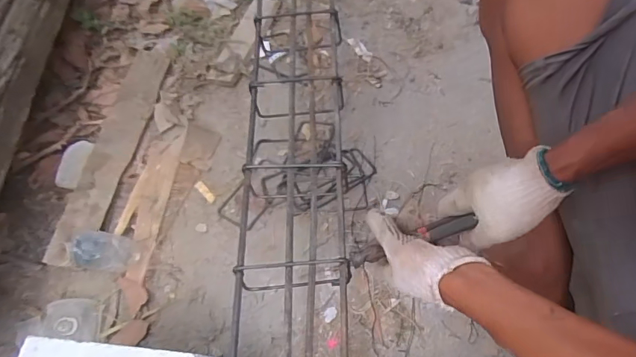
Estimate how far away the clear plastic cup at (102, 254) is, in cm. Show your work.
Edge pixels: (67, 248), (137, 254)
Physical span ≈ 11.6 cm
Span in the image = √((137 − 67)² + (254 − 248)²) = 70 px
Focal length ≈ 440 px
Distance from the camera = focal length × physical span ÷ span in the image = 440 × 11.6 ÷ 70 = 72.9 cm
